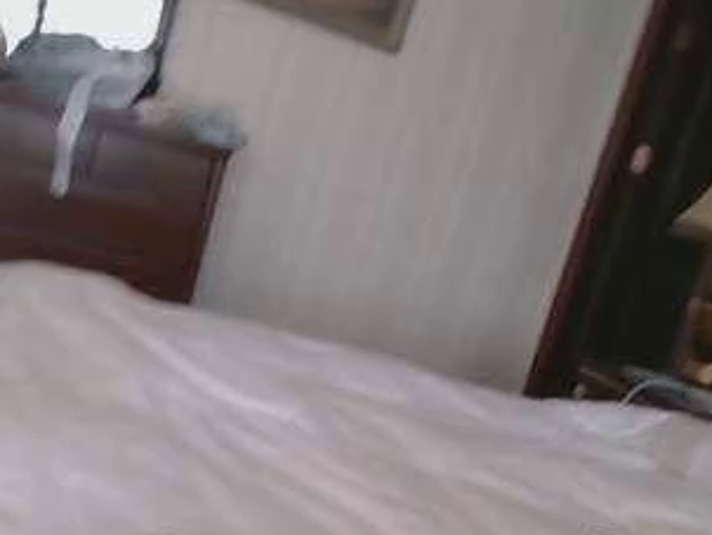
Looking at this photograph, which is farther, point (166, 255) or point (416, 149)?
point (416, 149)

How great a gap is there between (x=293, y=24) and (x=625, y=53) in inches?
54.97

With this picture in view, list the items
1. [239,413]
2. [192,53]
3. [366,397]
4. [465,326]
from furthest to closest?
[465,326], [192,53], [366,397], [239,413]

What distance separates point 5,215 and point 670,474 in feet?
6.922

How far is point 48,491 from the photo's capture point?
674 millimetres

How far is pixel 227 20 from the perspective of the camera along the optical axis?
3.383 meters

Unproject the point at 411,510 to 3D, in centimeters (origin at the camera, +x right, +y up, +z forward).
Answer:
(5.2, -22.8, 85.8)

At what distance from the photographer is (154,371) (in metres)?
1.111

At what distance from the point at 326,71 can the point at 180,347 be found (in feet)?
7.907

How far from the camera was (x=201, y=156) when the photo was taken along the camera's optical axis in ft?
9.662

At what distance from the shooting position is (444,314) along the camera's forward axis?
12.653 ft

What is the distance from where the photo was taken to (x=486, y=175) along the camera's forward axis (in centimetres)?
380.2

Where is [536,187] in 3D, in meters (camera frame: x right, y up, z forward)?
(0.741, 0.324, 3.879)

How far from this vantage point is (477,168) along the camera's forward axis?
378.7 cm

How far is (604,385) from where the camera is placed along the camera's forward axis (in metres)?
2.561

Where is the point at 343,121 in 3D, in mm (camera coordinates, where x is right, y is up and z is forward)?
(-50, 549, 3585)

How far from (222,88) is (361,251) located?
0.820m

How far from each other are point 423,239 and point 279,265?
23.57 inches

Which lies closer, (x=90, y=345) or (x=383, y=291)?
(x=90, y=345)

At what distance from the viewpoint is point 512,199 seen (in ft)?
12.657

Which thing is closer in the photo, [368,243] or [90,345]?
[90,345]

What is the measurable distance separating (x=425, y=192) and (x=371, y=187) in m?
0.229

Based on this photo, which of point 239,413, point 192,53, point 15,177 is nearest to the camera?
point 239,413
